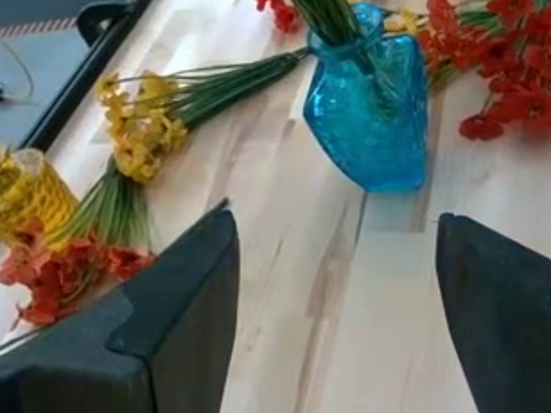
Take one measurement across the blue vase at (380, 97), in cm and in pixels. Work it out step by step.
True span ≈ 7.7 cm
Edge pixels: (308, 96), (428, 99)
Span in pixels = sqrt((428 - 308)^2 + (99 - 96)^2) = 120 px
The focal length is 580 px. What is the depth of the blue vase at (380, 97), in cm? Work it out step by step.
Distance = focal length * true span / span in pixels = 580 * 7.7 / 120 = 37.2 cm
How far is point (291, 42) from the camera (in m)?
0.580
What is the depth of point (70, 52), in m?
2.818
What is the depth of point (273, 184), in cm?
45.3
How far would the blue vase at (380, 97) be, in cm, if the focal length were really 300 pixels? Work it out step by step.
Distance = focal length * true span / span in pixels = 300 * 7.7 / 120 = 19.2 cm
